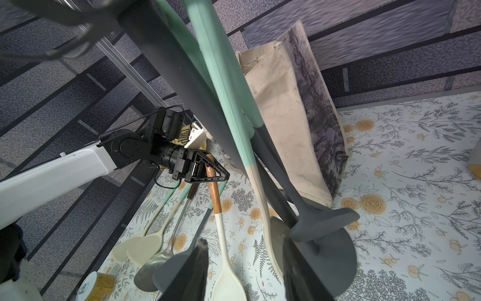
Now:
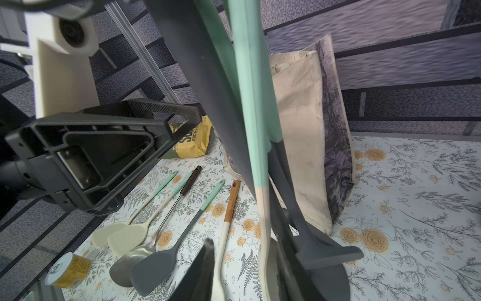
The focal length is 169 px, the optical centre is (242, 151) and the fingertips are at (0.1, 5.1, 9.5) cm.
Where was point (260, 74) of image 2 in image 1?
[228, 73]
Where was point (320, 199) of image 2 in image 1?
[316, 175]
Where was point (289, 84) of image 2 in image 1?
[265, 76]
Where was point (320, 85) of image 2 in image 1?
[292, 71]
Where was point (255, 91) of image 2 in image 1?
[226, 89]
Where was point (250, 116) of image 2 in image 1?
[227, 109]
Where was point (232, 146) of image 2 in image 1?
[223, 141]
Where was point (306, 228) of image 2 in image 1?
[301, 201]
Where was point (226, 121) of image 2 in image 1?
[213, 120]
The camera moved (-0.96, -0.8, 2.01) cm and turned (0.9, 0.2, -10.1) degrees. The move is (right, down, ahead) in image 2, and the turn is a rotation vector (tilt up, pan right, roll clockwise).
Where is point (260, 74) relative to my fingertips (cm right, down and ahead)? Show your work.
Match in image 1: (228, 73)
Lens distortion: small
Corrected for the turn = (228, 73) rotated by (-0.9, -0.2, 10.1) degrees = (241, 75)
Disparity in x = 241 - 260 = -19 px
Pixels from centre = 241 - 242 = -1 px
Depth = (focal length * move right - pixels from centre * move ahead) / disparity = (169 * (-0.96) - (-1) * 2.01) / (-19) = (-162.24 - (-2.01)) / (-19) = -160.23 / (-19) = 8.4 cm
Right of the camera ~ 0.9 cm
Down from the camera ~ -3.6 cm
Offset = (right, down, depth) - fingertips = (0.9, -3.6, 8.4) - (0.1, 5.1, 9.5) = (0.8, -8.7, -1.1) cm
If I closed now, would that point be between the fingertips? no
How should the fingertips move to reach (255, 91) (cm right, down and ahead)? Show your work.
Match in image 1: (226, 89)
Lens distortion: small
Corrected for the turn = (226, 89) rotated by (-0.9, -0.2, 10.1) degrees = (236, 90)
Disparity in x = 236 - 255 = -19 px
Pixels from centre = 236 - 242 = -6 px
Depth = (focal length * move right - pixels from centre * move ahead) / disparity = (169 * (-0.96) - (-6) * 2.01) / (-19) = (-162.24 - (-12.06)) / (-19) = -150.18 / (-19) = 7.9 cm
Right of the camera ~ 0.6 cm
Down from the camera ~ -2.6 cm
Offset = (right, down, depth) - fingertips = (0.6, -2.6, 7.9) - (0.1, 5.1, 9.5) = (0.5, -7.7, -1.6) cm
If I closed now, would that point be between the fingertips? no
